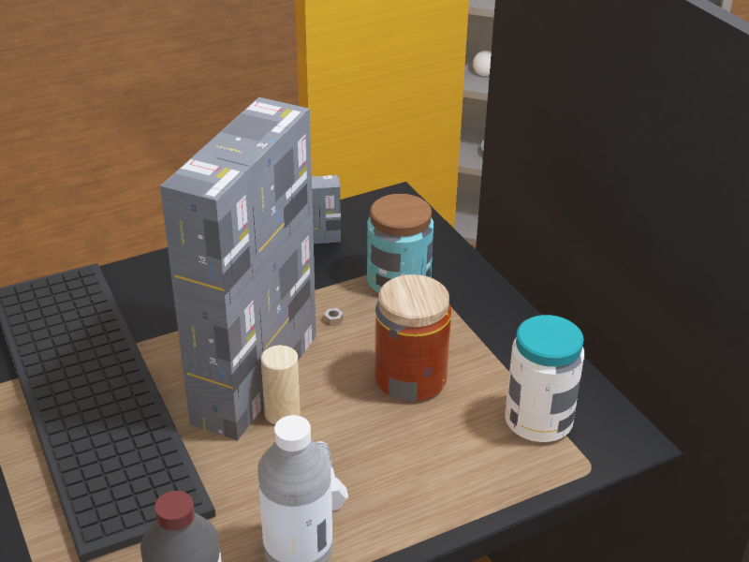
**Question:** Camera-wise, the nut seen at column 333, row 317 or the box seen at column 242, row 259, which is closer? Reply in plain English.
**Answer:** The box, I think.

**Question:** Camera-to-keyboard seen at column 95, row 409 range? Round it. Reply in plain English.
**Answer:** That's 116 cm.

**Question:** Answer this for the image: the spot at pixel column 354, row 77 closer to the camera than the bottle seen at column 295, row 495?
**Answer:** no

**Question:** Please determine how far apart the box seen at column 242, row 259 and the bottle seen at column 295, row 495 are. Round it. Reply in plain English.
**Answer:** Just about 23 cm.

**Question:** How far does the spot at pixel column 7, row 291 lie from the point of view of this shot? Round it. Reply in plain English.
**Answer:** Looks like 132 cm.

**Question:** Of the spot at pixel column 51, row 525 and the spot at pixel column 88, row 343, which one is farther from the camera? Reply in plain English.
**Answer:** the spot at pixel column 88, row 343

